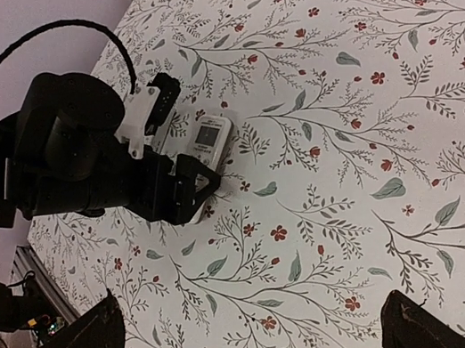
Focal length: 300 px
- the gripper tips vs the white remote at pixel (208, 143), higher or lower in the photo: Lower
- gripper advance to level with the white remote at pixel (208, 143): 285 millimetres
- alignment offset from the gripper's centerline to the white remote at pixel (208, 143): Left by 50 millimetres / down by 55 millimetres
